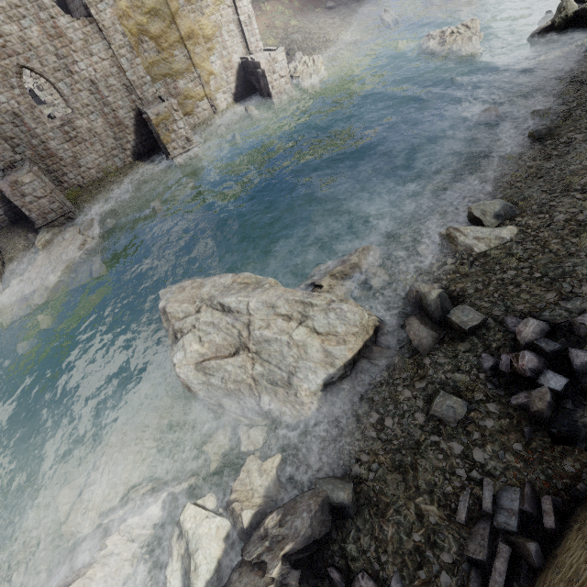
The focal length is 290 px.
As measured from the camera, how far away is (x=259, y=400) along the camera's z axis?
8.84 meters

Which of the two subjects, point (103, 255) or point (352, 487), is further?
point (103, 255)

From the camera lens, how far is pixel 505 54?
755 inches

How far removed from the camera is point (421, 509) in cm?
585

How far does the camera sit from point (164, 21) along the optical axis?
65.4 ft

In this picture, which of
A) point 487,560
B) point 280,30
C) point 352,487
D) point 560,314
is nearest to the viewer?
point 487,560

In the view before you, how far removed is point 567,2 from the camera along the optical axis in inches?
624

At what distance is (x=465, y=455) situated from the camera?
609cm

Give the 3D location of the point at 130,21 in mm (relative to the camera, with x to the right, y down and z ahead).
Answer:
(-10496, -17532, 18922)

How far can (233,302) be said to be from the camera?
29.5 ft

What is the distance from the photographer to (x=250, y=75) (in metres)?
24.0

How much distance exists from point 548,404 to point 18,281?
80.6ft

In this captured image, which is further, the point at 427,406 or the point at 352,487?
the point at 427,406

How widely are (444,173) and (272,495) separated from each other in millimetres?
14476

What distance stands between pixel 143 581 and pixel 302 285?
31.1ft

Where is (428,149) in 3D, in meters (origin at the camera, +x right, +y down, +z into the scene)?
(7.17, -7.60, 15.55)

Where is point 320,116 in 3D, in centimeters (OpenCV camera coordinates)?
(201, -1313, 2183)

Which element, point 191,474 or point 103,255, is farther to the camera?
point 103,255

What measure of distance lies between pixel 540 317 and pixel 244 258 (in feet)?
40.3

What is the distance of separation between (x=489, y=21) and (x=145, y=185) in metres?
30.0

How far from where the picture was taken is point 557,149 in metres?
11.0

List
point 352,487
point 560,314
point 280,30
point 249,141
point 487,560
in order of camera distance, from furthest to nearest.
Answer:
point 280,30 > point 249,141 > point 560,314 > point 352,487 > point 487,560

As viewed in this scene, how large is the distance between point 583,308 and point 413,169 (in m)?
11.0
